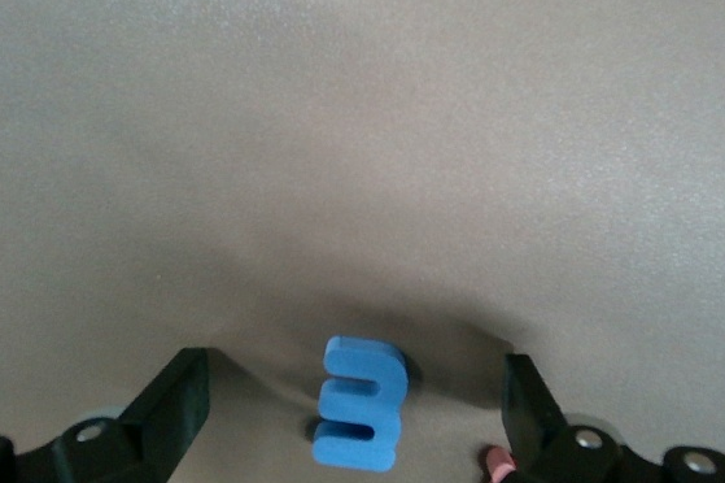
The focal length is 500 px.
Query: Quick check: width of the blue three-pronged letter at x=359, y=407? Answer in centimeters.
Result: About 2.3 cm
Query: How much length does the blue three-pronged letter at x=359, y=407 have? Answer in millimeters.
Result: About 37 mm
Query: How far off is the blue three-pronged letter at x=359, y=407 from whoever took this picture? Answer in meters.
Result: About 0.140 m
